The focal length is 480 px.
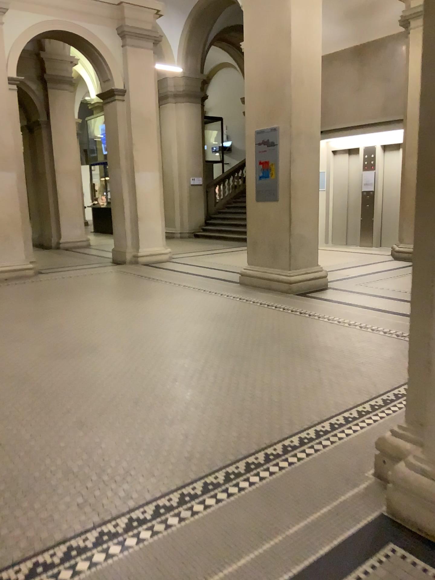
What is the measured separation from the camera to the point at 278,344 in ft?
13.3

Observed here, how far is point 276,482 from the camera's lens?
7.03ft

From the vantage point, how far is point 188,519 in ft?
6.31

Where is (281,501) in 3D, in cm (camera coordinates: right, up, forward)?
(27, -91, 202)

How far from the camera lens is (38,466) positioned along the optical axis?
2311mm

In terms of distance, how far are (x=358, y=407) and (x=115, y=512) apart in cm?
153

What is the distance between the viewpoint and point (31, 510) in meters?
2.00

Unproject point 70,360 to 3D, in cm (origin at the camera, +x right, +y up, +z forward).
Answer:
(-115, -60, 381)

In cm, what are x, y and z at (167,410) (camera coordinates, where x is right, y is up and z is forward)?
(-29, -76, 288)

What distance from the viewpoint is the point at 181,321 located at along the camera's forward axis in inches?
191

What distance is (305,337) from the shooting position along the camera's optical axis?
13.9ft

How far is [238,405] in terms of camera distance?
2926 mm

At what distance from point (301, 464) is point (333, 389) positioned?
3.02ft

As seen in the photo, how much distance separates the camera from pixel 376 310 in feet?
16.3

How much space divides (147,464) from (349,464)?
95cm

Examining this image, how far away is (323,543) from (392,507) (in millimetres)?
330

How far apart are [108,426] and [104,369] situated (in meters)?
0.94

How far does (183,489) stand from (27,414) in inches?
49.6
